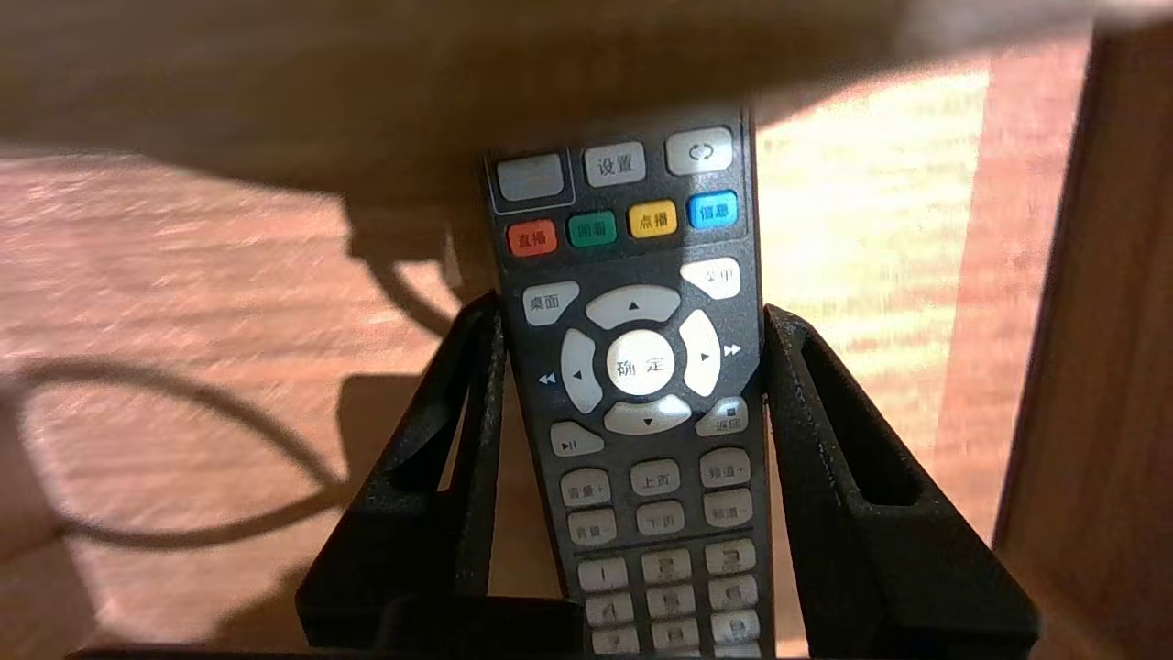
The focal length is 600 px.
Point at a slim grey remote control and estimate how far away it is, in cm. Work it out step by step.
Location: (642, 230)
Endpoints: (520, 393), (757, 381)
Apparent size = sqrt((757 - 520)^2 + (393 - 381)^2) = 237 px
True size ≈ 4.9 cm
Depth = focal length * true size / apparent size = 600 * 4.9 / 237 = 12.4 cm
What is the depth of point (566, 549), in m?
0.134
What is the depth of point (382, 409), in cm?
14.8
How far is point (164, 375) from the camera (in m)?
0.143
